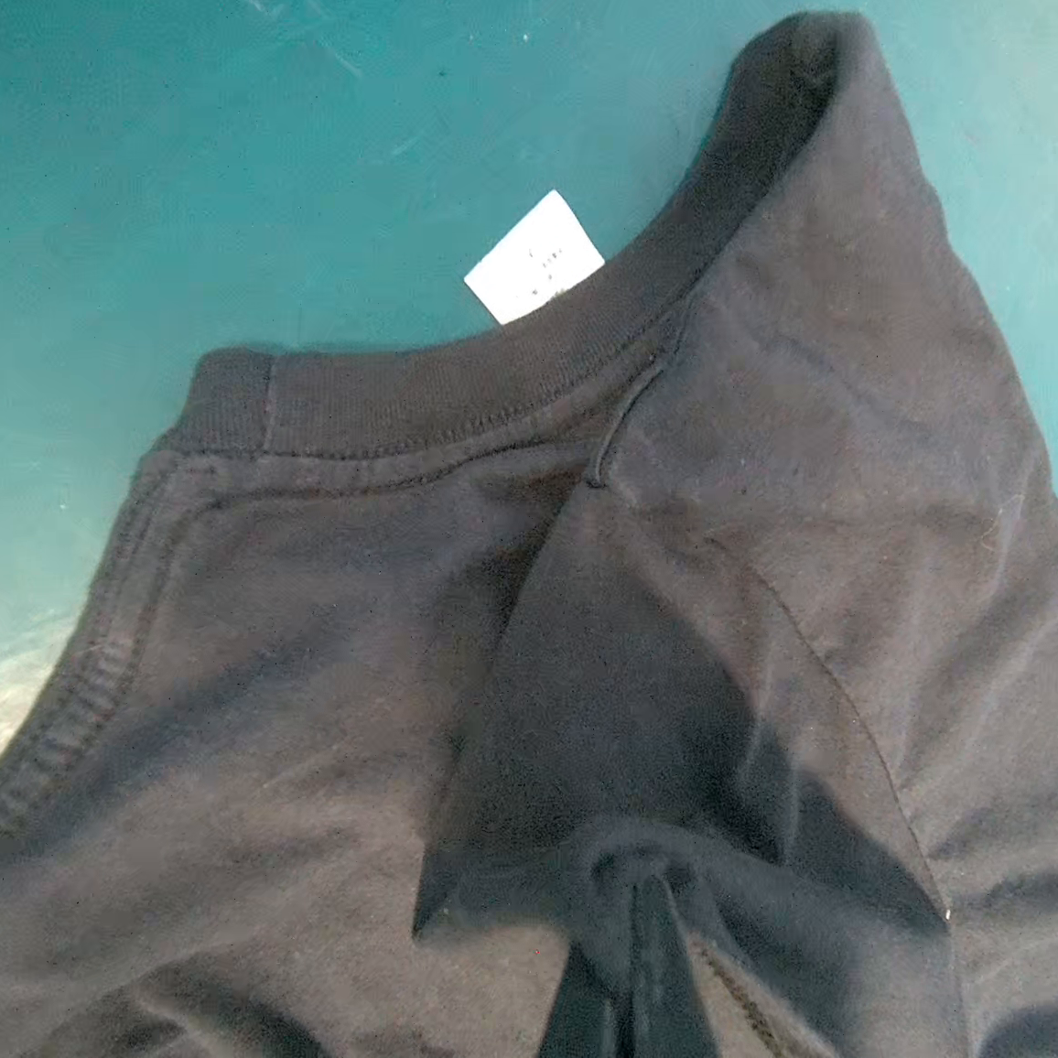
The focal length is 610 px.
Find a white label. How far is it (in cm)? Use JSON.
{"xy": [545, 254], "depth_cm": 14.7}
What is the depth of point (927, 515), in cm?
16.8
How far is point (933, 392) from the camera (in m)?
0.170
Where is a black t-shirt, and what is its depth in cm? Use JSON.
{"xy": [429, 758], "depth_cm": 13.8}
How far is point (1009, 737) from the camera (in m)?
0.193
